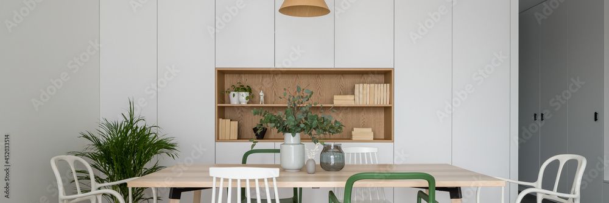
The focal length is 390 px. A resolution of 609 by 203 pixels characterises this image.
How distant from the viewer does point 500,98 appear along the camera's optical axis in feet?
13.2

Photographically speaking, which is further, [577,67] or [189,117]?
[577,67]

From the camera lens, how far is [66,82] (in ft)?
11.3

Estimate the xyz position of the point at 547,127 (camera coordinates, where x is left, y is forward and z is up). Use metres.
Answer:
(-3.29, 5.34, -0.35)

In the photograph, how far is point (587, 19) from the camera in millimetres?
4602

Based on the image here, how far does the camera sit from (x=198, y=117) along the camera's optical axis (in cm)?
397

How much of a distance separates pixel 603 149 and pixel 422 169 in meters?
2.97

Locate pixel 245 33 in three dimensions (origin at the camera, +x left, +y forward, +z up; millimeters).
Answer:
(593, 3979, 688)

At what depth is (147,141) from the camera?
11.2 feet

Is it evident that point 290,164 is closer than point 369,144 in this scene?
Yes

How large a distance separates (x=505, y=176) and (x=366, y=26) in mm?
2071

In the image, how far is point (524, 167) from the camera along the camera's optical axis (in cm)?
589

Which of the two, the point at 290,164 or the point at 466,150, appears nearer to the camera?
the point at 290,164

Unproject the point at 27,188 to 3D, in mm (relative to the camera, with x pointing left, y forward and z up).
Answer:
(2060, 2928, -642)

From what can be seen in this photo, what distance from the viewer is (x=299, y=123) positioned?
8.13 ft

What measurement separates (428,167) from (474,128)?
5.09 feet

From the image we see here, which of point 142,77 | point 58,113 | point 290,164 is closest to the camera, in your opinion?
point 290,164

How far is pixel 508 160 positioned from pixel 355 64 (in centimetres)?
183

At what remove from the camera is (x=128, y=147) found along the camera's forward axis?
3.29 meters

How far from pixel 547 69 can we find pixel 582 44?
73 cm

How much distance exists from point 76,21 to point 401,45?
3102 millimetres

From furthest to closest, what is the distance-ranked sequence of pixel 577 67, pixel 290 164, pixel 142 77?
1. pixel 577 67
2. pixel 142 77
3. pixel 290 164

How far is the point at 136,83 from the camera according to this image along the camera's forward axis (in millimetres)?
3953
